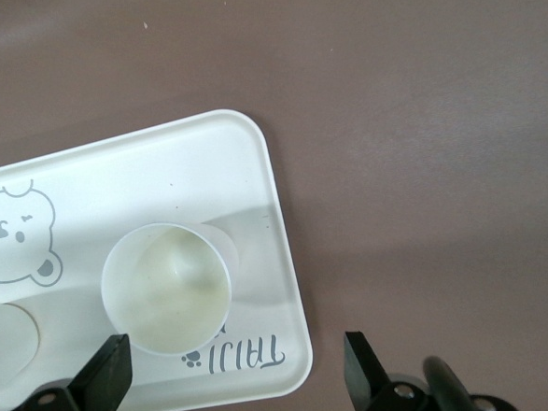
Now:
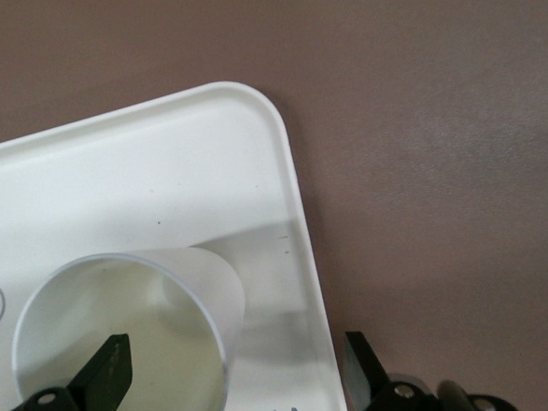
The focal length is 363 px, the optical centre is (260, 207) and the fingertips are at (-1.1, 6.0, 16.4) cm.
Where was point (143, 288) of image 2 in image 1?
[167, 252]
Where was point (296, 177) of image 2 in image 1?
[273, 175]
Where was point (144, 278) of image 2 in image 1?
[168, 246]
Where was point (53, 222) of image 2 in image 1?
[99, 208]
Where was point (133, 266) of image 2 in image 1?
[160, 238]
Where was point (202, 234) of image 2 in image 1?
[208, 215]
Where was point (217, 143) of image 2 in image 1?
[217, 151]
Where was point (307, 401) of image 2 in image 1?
[282, 330]
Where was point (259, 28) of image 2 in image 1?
[247, 71]
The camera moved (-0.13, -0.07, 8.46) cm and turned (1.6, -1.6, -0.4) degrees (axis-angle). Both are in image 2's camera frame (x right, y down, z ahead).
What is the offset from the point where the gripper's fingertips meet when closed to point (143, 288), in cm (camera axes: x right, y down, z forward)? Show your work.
Match in image 1: (167, 252)
Lens distortion: small
Corrected for the turn = (167, 252) rotated by (-1.6, 1.6, 0.4) degrees = (177, 261)
Shift in x = 177 - 143 = 34 px
Pixels from centre = 177 - 260 = -83 px
Depth = (focal length · move right - pixels from centre · move ahead) / shift = (363 · (-0.13) - (-83) · 8.46) / 34 = (-47.19 - (-702.18)) / 34 = 654.99 / 34 = 19.3 cm
Right of the camera = (x - centre x) · depth / focal length = (143 - 260) · 19.3 / 363 = -6.2 cm
Down from the camera = (y - centre y) · depth / focal length = (288 - 207) · 19.3 / 363 = 4.3 cm
Offset = (right, down, depth) - fingertips = (-6.2, 4.3, 19.3) - (-1.1, 6.0, 16.4) = (-5.1, -1.7, 2.9) cm
Between the fingers? no
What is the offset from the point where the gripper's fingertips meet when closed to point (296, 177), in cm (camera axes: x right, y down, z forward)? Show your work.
Match in image 1: (273, 175)
Lens distortion: small
Corrected for the turn = (273, 175) rotated by (-1.6, 1.6, 0.4) degrees = (283, 185)
Shift in x = 283 - 296 = -13 px
Pixels from centre = 283 - 260 = 23 px
Depth = (focal length · move right - pixels from centre · move ahead) / shift = (363 · (-0.13) - 23 · 8.46) / (-13) = (-47.19 - 194.58) / (-13) = -241.77 / (-13) = 18.6 cm
Right of the camera = (x - centre x) · depth / focal length = (296 - 260) · 18.6 / 363 = 1.8 cm
Down from the camera = (y - centre y) · depth / focal length = (177 - 207) · 18.6 / 363 = -1.5 cm
Offset = (right, down, depth) - fingertips = (1.8, -1.5, 18.6) - (-1.1, 6.0, 16.4) = (2.9, -7.5, 2.2) cm
Between the fingers? no
